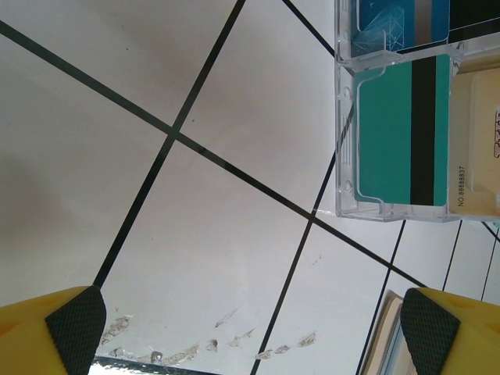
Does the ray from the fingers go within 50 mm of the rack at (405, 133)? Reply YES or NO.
NO.
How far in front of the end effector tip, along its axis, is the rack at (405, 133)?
11.1 cm.
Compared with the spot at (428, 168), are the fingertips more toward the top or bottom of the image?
Bottom.
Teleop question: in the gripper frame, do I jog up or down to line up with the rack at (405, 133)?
Up.
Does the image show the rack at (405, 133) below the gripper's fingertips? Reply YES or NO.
NO.
